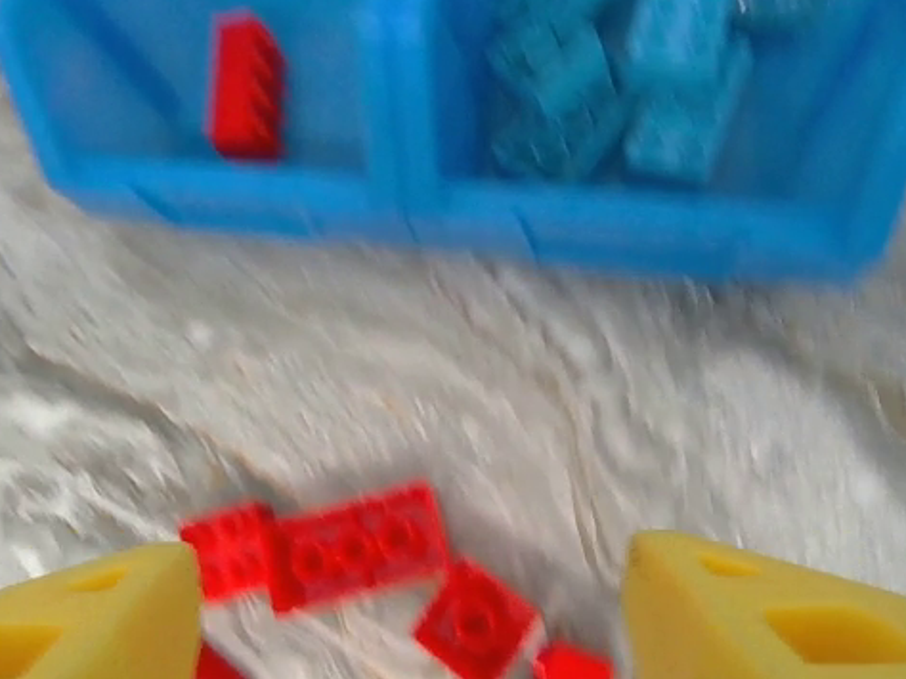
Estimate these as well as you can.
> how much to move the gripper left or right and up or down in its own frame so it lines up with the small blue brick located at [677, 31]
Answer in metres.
Right 0.103 metres, then up 0.041 metres.
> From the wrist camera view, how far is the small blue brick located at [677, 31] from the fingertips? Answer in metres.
0.248 metres.
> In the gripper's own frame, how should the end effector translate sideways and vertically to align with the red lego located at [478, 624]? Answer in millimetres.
Right 25 millimetres, then down 133 millimetres.
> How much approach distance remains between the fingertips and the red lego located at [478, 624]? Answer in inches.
4.1 inches.
